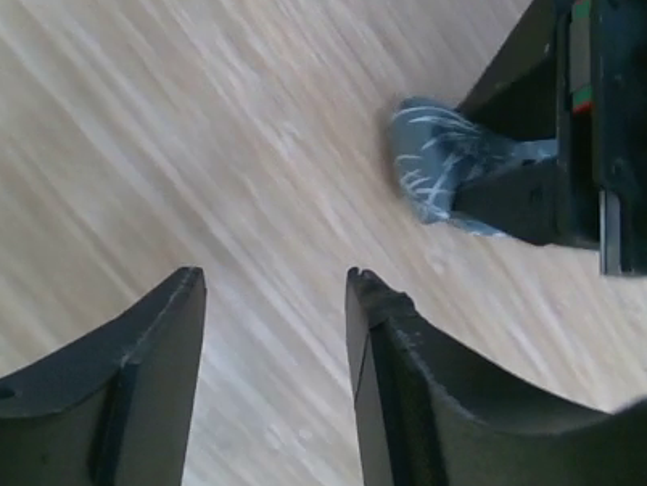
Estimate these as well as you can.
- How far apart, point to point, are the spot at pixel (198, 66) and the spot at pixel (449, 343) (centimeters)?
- 13.1 centimeters
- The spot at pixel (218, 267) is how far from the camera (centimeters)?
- 20.4 centimeters
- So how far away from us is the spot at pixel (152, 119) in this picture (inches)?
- 7.5 inches
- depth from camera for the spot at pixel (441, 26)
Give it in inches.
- 9.2 inches
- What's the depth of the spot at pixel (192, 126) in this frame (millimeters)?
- 196 millimeters
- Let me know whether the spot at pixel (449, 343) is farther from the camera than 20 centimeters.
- no
